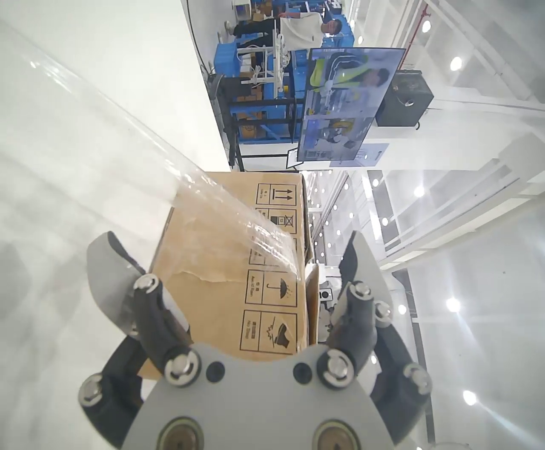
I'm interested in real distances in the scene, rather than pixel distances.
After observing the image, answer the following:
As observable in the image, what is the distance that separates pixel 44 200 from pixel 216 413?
0.426ft

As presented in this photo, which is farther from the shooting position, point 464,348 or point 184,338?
point 464,348

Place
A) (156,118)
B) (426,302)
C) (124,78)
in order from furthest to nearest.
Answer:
(426,302) → (156,118) → (124,78)

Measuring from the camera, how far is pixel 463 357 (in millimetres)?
3546

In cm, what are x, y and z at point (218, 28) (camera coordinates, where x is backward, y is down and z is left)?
(-249.6, -259.4, 54.8)

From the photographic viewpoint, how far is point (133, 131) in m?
0.169

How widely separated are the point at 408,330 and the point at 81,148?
6.520m

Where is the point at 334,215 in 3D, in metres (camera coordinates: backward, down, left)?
(-6.379, -0.415, -2.322)

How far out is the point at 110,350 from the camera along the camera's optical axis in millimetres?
153

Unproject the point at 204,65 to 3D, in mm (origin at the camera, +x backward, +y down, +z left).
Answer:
(-2090, -1733, 593)

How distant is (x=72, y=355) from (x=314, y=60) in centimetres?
231.9

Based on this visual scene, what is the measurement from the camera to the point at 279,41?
2331 millimetres

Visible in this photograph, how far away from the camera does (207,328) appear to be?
0.181m

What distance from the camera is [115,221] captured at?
15.3cm

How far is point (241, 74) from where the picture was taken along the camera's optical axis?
2593 mm

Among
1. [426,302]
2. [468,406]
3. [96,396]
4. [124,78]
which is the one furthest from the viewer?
[426,302]

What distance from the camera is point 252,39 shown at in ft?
9.883

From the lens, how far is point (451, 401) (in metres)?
3.487

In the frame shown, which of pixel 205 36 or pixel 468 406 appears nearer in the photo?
pixel 205 36

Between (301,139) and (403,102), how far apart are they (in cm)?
174.8

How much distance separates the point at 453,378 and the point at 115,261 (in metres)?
5.973

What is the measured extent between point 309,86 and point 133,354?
2392 millimetres

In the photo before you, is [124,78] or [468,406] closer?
[124,78]
